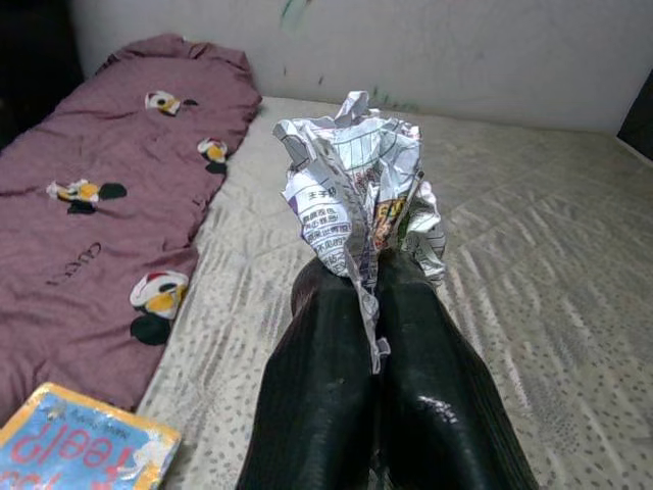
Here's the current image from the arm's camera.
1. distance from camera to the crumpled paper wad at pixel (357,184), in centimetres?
about 8.9 cm
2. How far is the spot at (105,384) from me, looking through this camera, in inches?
about 19.3 in
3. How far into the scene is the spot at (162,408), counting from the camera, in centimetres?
about 49.3 cm
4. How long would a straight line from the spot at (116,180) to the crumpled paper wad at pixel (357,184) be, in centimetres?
about 87.1 cm
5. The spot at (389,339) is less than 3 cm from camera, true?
no
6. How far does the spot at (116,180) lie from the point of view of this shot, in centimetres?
about 83.8 cm
